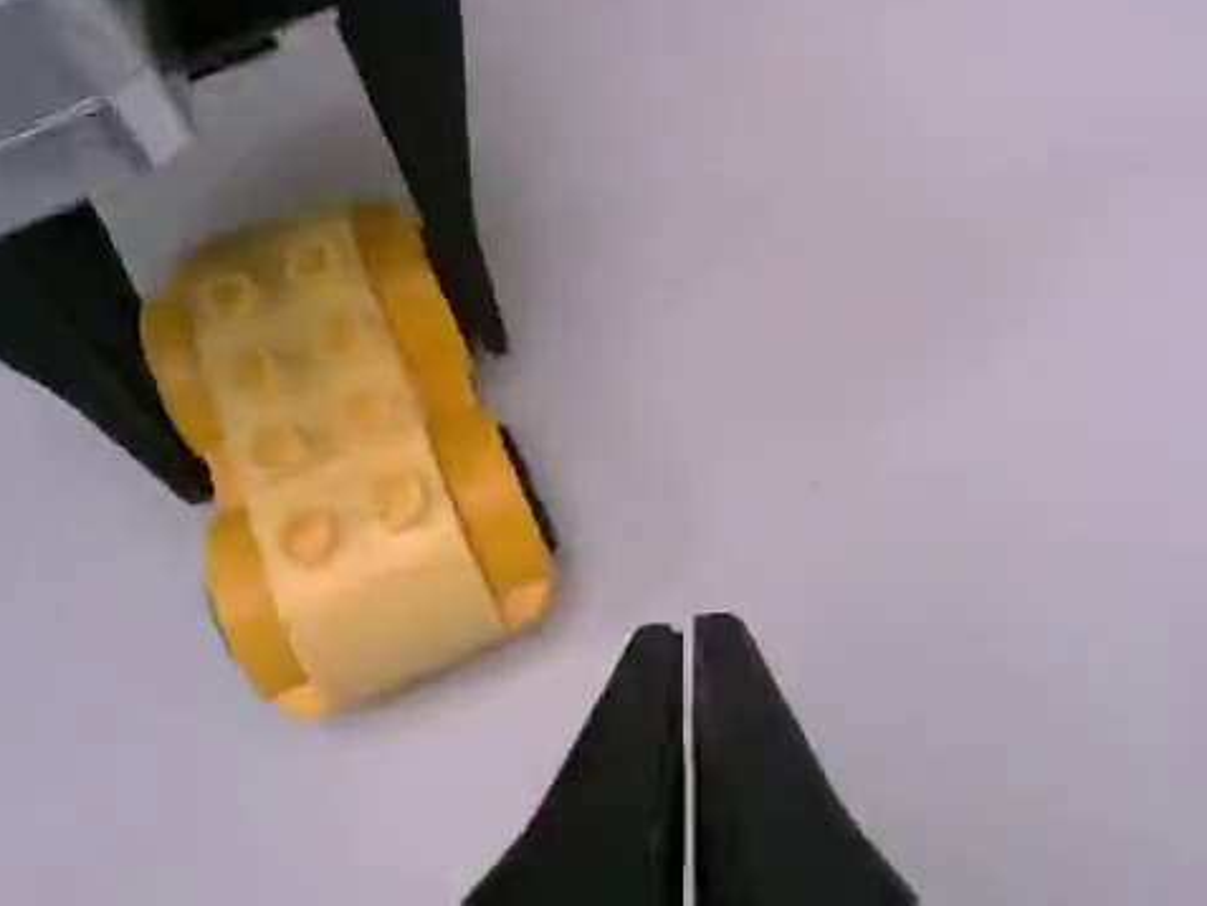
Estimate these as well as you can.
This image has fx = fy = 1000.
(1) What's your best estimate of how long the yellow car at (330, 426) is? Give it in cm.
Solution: 9.2
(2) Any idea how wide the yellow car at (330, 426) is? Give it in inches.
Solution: 1.9
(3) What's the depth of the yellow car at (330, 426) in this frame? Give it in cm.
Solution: 17.3
